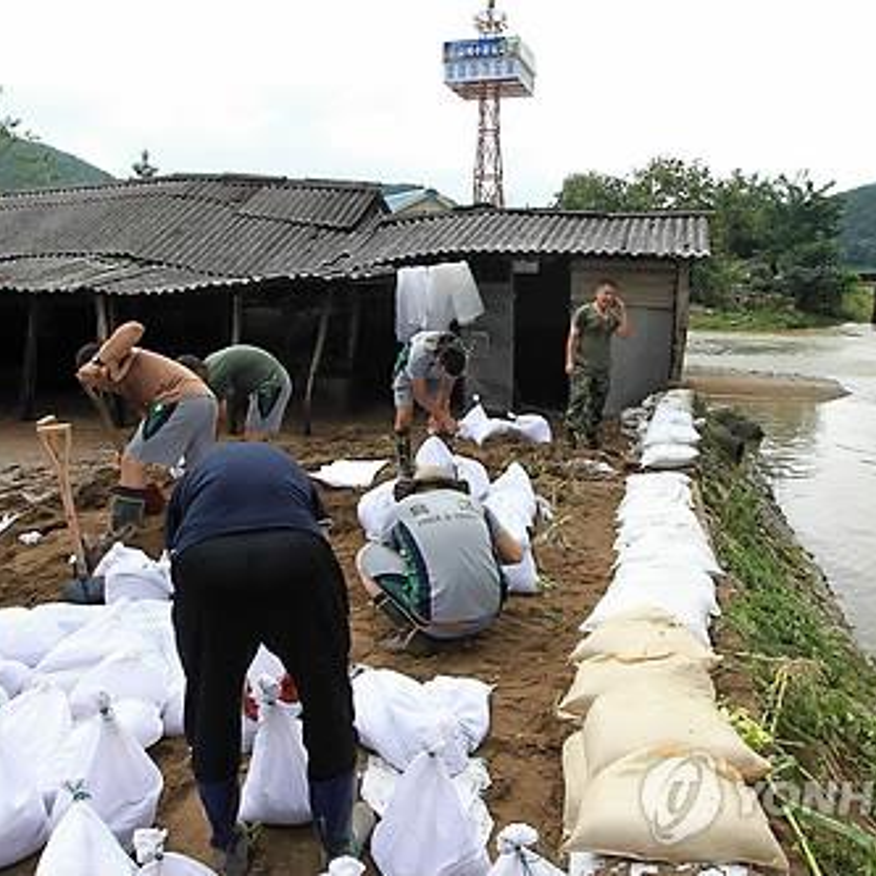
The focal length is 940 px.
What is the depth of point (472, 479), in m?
4.889
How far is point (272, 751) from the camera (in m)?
2.371
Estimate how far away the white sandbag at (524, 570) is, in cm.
415.6
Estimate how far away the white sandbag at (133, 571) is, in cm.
360.2
